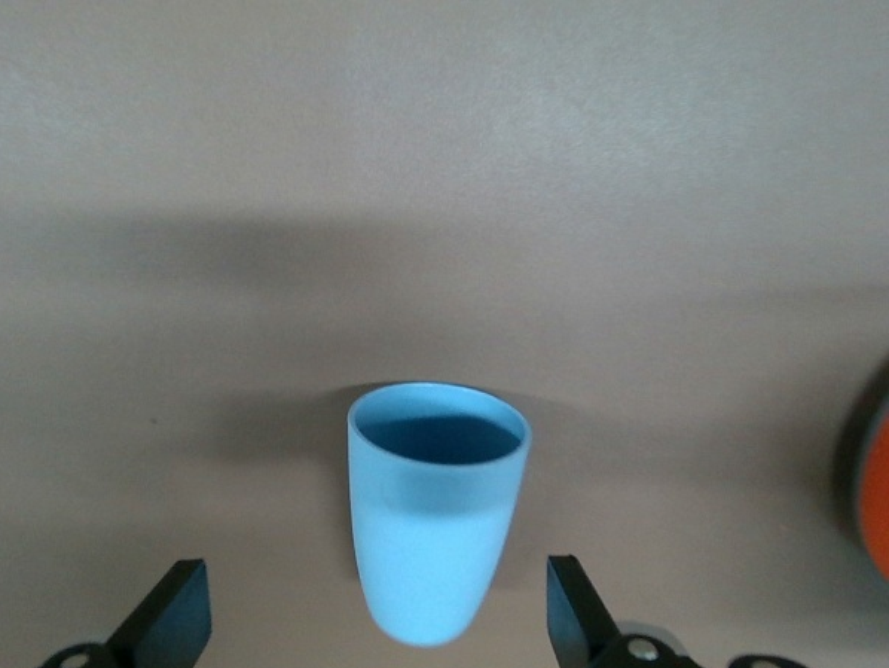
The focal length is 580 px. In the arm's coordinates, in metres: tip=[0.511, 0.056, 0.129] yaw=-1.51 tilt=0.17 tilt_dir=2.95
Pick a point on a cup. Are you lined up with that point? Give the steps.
Cup: at (436, 521)
Spot straight below the gripper: (396, 457)
Error right in the image: about 0.016 m
Error up in the image: about -0.027 m
Image right, in the arm's axes = (cos(yaw), sin(yaw)) = (cos(-1.51), sin(-1.51)) = (0.061, -0.998)
Image up, in the arm's axes = (-sin(yaw), cos(yaw)) = (0.998, 0.061)
Move = error right * image right + error up * image up = 0.016 * (0.061, -0.998) + (-0.027) * (0.998, 0.061) = (-0.026, -0.018) m
Goal = tip + move = (0.511, 0.056) + (-0.026, -0.018) = (0.485, 0.038) m
Length of the move = sqrt((-0.026)^2 + (-0.018)^2) = 0.032 m
Lined up (within 0.02 m)? 0.032 >= 0.02, so no
